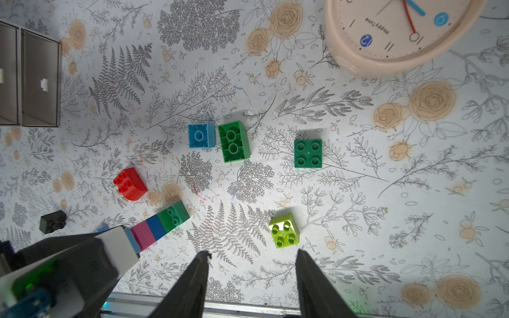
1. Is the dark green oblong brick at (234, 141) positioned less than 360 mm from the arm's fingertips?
Yes
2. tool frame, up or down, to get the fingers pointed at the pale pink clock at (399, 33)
up
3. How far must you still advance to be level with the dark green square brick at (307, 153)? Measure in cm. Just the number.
12.9
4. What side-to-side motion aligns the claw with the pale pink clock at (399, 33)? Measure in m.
0.135 right
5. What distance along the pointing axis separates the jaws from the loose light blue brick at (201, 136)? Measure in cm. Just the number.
17.5
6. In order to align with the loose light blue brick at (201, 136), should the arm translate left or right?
left
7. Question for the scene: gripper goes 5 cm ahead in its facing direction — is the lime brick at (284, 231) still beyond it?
Yes
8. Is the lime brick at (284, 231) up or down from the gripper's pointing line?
down
